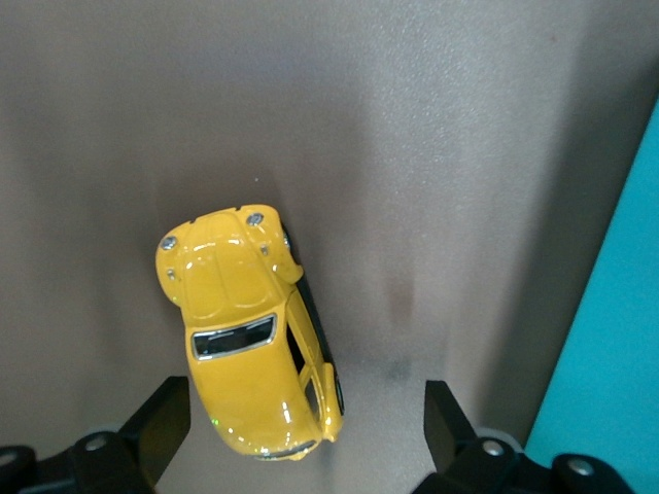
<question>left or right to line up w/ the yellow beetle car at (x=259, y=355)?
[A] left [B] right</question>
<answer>A</answer>
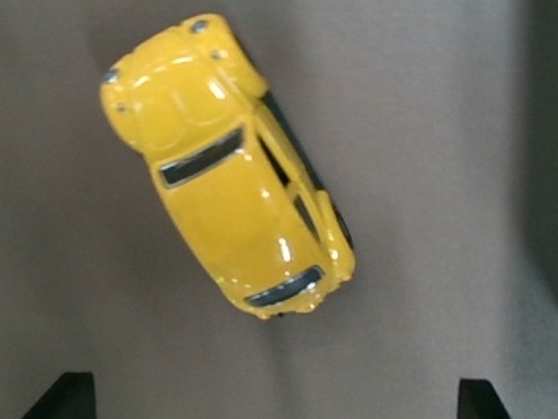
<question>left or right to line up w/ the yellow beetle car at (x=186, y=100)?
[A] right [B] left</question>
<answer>B</answer>
